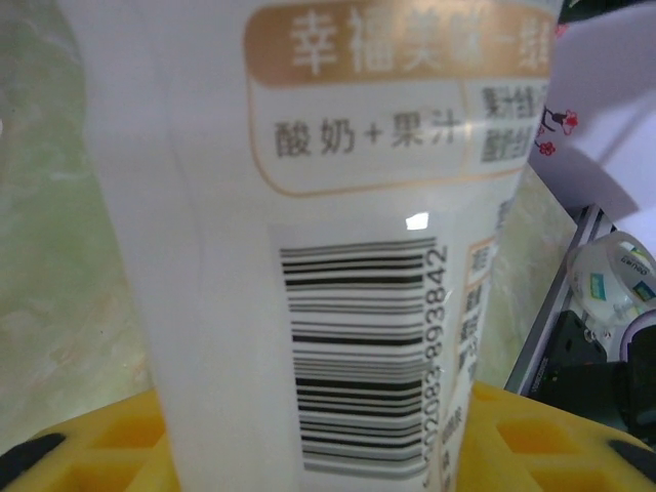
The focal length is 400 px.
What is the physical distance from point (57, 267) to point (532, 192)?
49.5 centimetres

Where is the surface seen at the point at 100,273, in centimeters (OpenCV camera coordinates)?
(-13.1, 1.6, 23.2)

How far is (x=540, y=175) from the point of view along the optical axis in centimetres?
59.2

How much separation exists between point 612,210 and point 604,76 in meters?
0.187

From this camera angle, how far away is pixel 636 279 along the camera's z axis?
476 mm

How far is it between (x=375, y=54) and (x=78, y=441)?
7.2cm

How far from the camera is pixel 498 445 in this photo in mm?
61

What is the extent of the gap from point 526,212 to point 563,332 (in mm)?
143

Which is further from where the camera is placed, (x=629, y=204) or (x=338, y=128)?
(x=629, y=204)

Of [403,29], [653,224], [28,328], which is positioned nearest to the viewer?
[403,29]

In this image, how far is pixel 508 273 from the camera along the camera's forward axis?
41.7 centimetres

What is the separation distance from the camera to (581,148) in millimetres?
540

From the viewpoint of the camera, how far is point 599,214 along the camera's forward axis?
1.846 ft

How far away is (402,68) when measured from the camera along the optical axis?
4.5cm

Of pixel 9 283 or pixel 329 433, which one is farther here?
pixel 9 283

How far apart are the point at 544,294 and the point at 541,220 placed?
0.099 m

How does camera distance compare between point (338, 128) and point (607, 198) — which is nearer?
point (338, 128)

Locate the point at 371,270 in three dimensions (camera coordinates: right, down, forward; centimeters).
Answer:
(0.5, 0.3, 5.0)

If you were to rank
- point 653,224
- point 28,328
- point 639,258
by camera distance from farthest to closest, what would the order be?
point 653,224, point 639,258, point 28,328

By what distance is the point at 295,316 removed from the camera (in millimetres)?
52

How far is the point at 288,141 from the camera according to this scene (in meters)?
0.047

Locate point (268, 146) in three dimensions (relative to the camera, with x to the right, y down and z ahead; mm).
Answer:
(-7, -12, 47)

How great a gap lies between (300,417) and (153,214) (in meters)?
0.033
